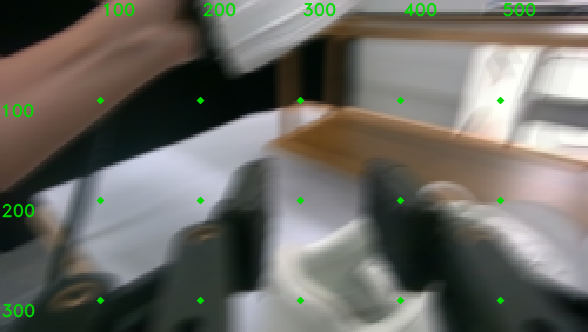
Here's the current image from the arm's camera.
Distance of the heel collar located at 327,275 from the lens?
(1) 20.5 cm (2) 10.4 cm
(1) 20.5 cm
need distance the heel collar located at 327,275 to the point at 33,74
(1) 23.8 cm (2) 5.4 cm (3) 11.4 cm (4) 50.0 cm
(1) 23.8 cm
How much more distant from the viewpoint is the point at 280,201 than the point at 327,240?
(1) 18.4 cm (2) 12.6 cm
(1) 18.4 cm
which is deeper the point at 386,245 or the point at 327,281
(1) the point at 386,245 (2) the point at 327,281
(2) the point at 327,281
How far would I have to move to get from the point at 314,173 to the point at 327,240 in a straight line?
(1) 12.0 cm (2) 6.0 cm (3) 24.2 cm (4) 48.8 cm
(3) 24.2 cm
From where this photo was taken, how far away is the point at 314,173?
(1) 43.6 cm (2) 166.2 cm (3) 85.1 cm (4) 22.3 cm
(1) 43.6 cm
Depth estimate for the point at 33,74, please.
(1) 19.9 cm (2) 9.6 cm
(1) 19.9 cm
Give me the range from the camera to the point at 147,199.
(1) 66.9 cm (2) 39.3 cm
(2) 39.3 cm
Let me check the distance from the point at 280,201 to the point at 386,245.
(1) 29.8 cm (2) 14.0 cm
(1) 29.8 cm
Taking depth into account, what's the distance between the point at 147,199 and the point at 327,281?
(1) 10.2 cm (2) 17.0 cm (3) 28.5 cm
(3) 28.5 cm
